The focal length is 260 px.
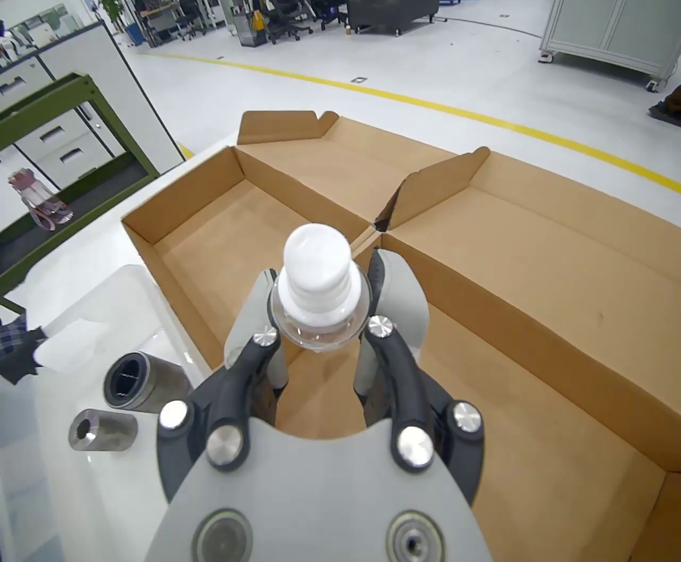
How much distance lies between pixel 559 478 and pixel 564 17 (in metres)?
3.07

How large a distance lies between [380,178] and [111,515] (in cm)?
50.7

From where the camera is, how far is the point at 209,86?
9.030ft

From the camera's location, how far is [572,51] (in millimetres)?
1811

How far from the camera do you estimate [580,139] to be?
1.32 meters

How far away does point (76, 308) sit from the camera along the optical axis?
0.25 m

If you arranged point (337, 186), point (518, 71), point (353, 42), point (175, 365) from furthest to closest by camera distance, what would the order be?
point (353, 42) → point (518, 71) → point (337, 186) → point (175, 365)

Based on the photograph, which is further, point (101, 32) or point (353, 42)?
point (353, 42)

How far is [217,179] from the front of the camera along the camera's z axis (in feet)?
1.47

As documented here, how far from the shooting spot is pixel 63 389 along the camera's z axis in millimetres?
272

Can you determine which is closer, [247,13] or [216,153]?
[216,153]

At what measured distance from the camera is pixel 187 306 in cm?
31.3

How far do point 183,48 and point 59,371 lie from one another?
6137mm

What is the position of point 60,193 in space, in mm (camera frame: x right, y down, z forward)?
(-1056, -277, 915)

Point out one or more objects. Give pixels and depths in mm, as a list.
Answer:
- tray (81, 329): 256 mm

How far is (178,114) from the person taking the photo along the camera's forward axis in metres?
2.44

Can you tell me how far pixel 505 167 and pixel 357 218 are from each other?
24.3 cm

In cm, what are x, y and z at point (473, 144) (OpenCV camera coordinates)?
(79.8, -68.8, 140.4)
